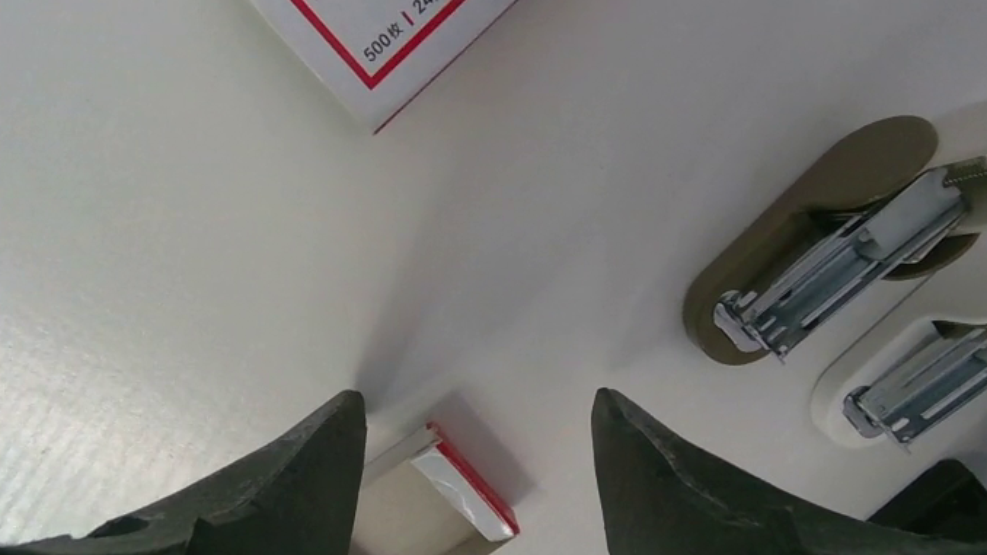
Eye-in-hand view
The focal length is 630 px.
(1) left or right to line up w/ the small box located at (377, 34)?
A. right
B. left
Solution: B. left
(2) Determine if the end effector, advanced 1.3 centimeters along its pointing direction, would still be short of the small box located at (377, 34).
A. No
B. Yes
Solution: B. Yes
